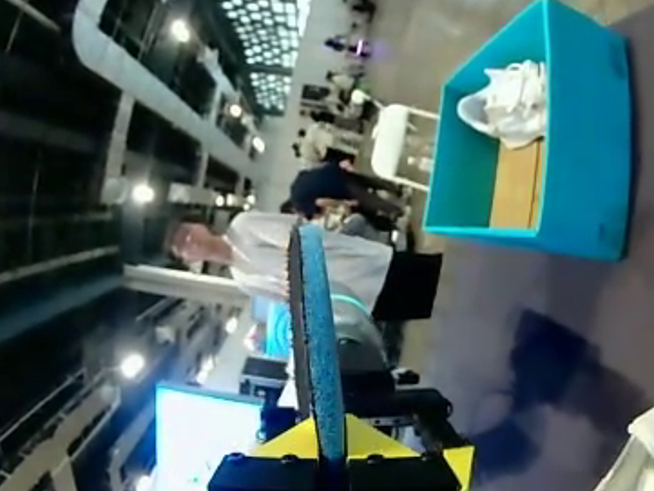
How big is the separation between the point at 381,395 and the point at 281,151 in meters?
6.965

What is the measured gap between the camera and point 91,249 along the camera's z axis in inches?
197.49

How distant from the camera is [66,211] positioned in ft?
14.273

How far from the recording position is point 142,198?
605.8 centimetres

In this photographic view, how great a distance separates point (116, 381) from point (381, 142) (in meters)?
5.717

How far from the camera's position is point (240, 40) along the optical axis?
675.6 centimetres

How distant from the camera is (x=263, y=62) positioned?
6973mm

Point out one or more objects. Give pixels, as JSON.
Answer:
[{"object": "insole", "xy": [312, 339]}]

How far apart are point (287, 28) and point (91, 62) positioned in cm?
407.3

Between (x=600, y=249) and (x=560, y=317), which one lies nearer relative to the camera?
(x=600, y=249)

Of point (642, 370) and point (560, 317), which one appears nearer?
point (642, 370)

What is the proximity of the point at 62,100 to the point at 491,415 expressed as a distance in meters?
5.341

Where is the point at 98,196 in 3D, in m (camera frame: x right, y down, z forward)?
(-3.471, -0.808, 5.046)

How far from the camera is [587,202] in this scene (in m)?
0.335

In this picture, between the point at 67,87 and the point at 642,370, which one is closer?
the point at 642,370

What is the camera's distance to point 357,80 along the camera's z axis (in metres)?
6.627

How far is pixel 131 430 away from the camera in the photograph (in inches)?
215.20

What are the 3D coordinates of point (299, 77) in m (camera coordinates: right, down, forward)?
(-0.520, -3.194, 6.712)
